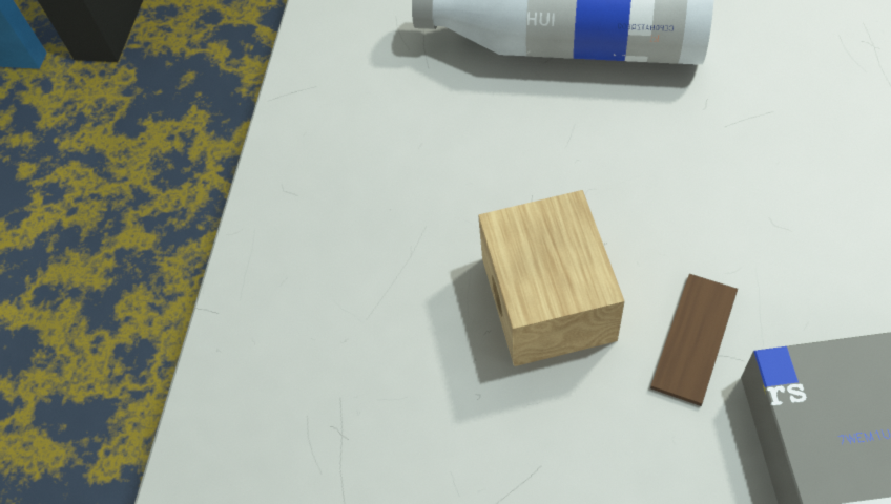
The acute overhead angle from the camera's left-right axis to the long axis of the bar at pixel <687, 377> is 67°.
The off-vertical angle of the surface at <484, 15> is 31°.
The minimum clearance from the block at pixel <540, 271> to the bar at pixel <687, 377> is 24 mm.
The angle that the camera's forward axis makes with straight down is 31°.
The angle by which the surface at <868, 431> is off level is 0°.
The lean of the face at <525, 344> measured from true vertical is 0°.
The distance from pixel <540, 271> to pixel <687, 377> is 95 mm.
